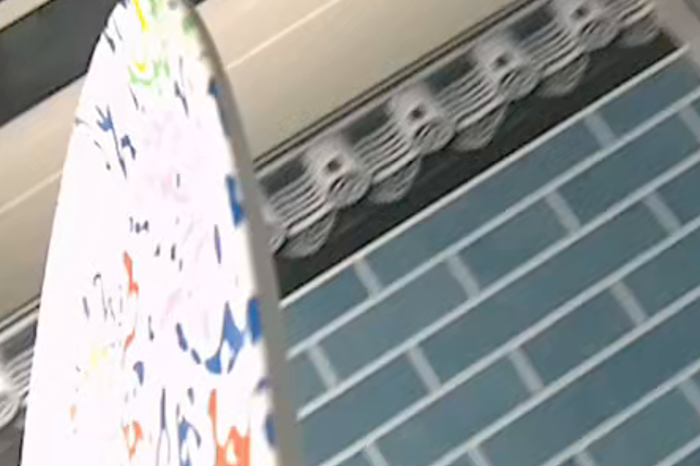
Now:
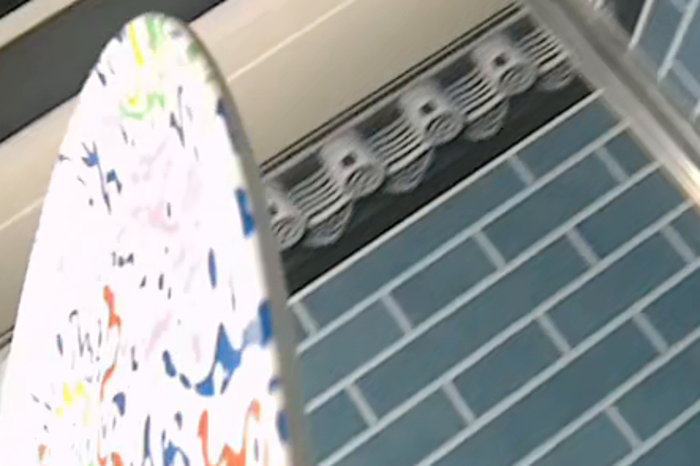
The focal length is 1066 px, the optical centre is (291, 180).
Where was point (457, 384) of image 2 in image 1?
[524, 351]
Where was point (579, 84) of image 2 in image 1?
[664, 39]
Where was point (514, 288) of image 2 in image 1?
[588, 252]
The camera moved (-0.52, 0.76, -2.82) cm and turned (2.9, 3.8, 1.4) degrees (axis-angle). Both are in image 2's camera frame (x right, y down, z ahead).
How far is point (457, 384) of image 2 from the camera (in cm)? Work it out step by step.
Same point in image 1: (524, 351)
Lens distortion: small, but non-square pixels can throw off triangulation
Estimated depth ≈ 79.0 cm
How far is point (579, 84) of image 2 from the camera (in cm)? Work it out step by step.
Same point in image 1: (664, 39)
Lens distortion: small, but non-square pixels can throw off triangulation
Estimated depth ≈ 87.5 cm
